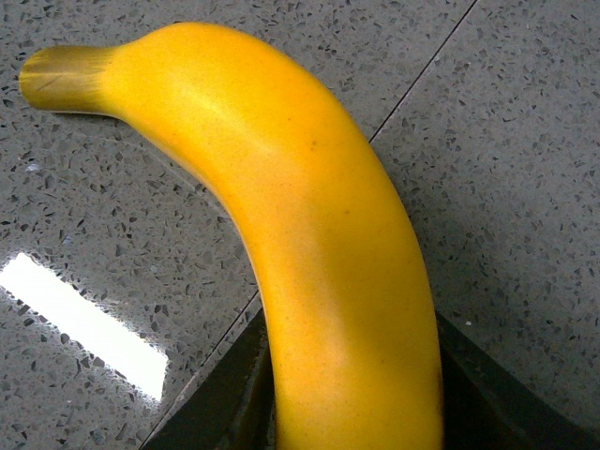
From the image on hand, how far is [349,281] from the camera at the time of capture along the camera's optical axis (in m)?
0.07

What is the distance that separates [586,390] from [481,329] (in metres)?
0.04

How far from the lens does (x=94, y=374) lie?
9.5 cm

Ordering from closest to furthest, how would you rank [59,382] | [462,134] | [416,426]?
[416,426] → [59,382] → [462,134]

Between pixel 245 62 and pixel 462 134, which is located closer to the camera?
pixel 245 62

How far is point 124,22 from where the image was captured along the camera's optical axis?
0.11 metres

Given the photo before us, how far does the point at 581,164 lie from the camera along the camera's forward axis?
121 mm

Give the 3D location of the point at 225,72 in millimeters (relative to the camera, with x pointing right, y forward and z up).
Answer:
(-15, 74, 31)

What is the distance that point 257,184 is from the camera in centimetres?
7.1

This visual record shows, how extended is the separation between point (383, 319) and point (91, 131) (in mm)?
95

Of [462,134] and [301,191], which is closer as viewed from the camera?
[301,191]

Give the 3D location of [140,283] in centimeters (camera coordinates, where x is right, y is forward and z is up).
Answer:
(-4.3, 10.0, -1.5)

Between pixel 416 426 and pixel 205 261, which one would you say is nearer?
pixel 416 426

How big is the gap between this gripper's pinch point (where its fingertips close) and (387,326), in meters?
0.03

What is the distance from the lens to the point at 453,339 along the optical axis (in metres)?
0.08

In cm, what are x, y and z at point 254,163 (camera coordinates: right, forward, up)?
(-0.9, 7.1, 1.3)

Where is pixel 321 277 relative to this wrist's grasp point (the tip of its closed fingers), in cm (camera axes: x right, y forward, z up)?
(-0.4, -3.3, 1.4)

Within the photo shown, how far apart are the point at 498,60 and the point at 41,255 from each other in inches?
5.99

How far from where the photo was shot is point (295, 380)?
0.224 feet

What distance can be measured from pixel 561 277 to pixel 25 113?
0.543 feet

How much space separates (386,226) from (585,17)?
12.8 cm

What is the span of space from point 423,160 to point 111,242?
0.308ft

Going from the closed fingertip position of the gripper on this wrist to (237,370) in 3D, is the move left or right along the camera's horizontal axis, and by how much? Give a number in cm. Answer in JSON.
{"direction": "left", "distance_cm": 2.0}

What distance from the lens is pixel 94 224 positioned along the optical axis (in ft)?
0.33

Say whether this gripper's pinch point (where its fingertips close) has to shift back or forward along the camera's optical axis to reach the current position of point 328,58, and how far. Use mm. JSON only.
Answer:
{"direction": "forward", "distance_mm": 17}

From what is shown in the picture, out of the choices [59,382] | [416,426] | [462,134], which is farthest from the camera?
[462,134]

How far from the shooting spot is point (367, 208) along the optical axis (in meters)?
0.07
